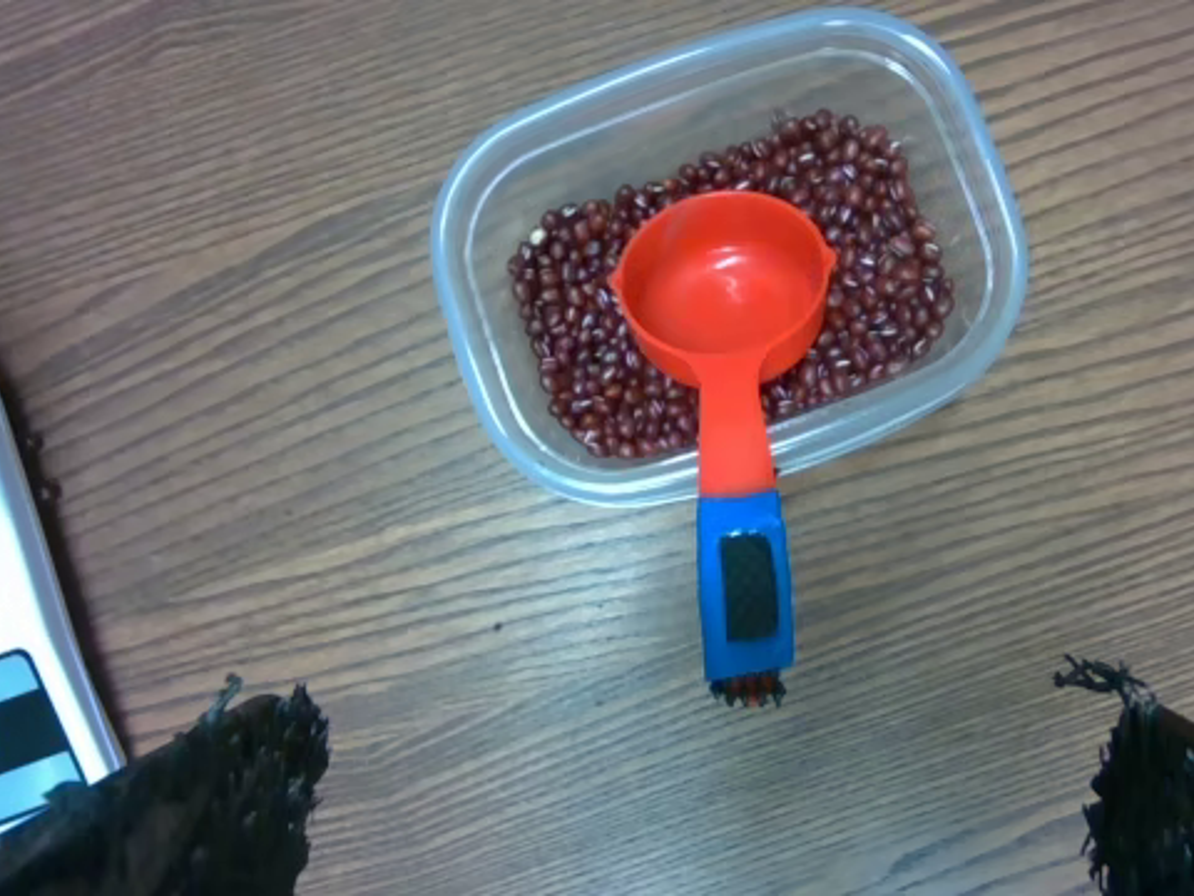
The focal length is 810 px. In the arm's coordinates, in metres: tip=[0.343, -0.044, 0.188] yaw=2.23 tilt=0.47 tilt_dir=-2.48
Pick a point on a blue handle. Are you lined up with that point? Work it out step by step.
Blue handle: at (745, 573)
Going straight down, the gripper lands at: (721, 603)
Offset right in the image ≈ 0.007 m
Offset up in the image ≈ 0.007 m
Image right, in the arm's axes = (cos(yaw), sin(yaw)) = (cos(2.23), sin(2.23)) = (-0.612, 0.790)
Image up, in the arm's axes = (-sin(yaw), cos(yaw)) = (-0.790, -0.612)
Move = offset right × image right + offset up × image up = 0.007 × (-0.612, 0.790) + 0.007 × (-0.790, -0.612) = (-0.010, 0.001) m
New position = tip + move = (0.343, -0.044) + (-0.010, 0.001) = (0.333, -0.043) m
Distance to move = √((-0.010)² + 0.001²) = 0.010 m
Lined up (within 0.02 m)? 0.010 < 0.02, so yes
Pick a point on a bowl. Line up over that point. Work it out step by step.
Bowl: at (851, 60)
Going straight down, the gripper lands at: (721, 603)
Offset right in the image ≈ 0.038 m
Offset up in the image ≈ 0.152 m
Image right, in the arm's axes = (cos(yaw), sin(yaw)) = (cos(2.23), sin(2.23)) = (-0.612, 0.790)
Image up, in the arm's axes = (-sin(yaw), cos(yaw)) = (-0.790, -0.612)
Move = offset right × image right + offset up × image up = 0.038 × (-0.612, 0.790) + 0.152 × (-0.790, -0.612) = (-0.143, -0.063) m
New position = tip + move = (0.343, -0.044) + (-0.143, -0.063) = (0.200, -0.107) m
Distance to move = √((-0.143)² + (-0.063)²) = 0.156 m
Lined up already (within 0.02 m)? 0.156 ≥ 0.02, so no
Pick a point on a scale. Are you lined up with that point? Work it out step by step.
Scale: at (21, 732)
Going straight down, the gripper lands at: (721, 603)
Offset right in the image ≈ -0.241 m
Offset up in the image ≈ -0.058 m
Image right, in the arm's axes = (cos(yaw), sin(yaw)) = (cos(2.23), sin(2.23)) = (-0.612, 0.790)
Image up, in the arm's axes = (-sin(yaw), cos(yaw)) = (-0.790, -0.612)
Move = offset right × image right + offset up × image up = -0.241 × (-0.612, 0.790) + (-0.058) × (-0.790, -0.612) = (0.193, -0.155) m
New position = tip + move = (0.343, -0.044) + (0.193, -0.155) = (0.536, -0.199) m
Distance to move = √(0.193² + (-0.155)²) = 0.248 m
Lined up (within 0.02 m)? 0.248 ≥ 0.02, so no
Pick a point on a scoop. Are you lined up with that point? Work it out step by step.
Scoop: at (722, 272)
Going straight down, the gripper lands at: (721, 603)
Offset right in the image ≈ 0.000 m
Offset up in the image ≈ 0.098 m
Image right, in the arm's axes = (cos(yaw), sin(yaw)) = (cos(2.23), sin(2.23)) = (-0.612, 0.790)
Image up, in the arm's axes = (-sin(yaw), cos(yaw)) = (-0.790, -0.612)
Move = offset right × image right + offset up × image up = 0.000 × (-0.612, 0.790) + 0.098 × (-0.790, -0.612) = (-0.077, -0.060) m
New position = tip + move = (0.343, -0.044) + (-0.077, -0.060) = (0.266, -0.104) m
Distance to move = √((-0.077)² + (-0.060)²) = 0.098 m
Lined up (within 0.02 m)? 0.098 ≥ 0.02, so no
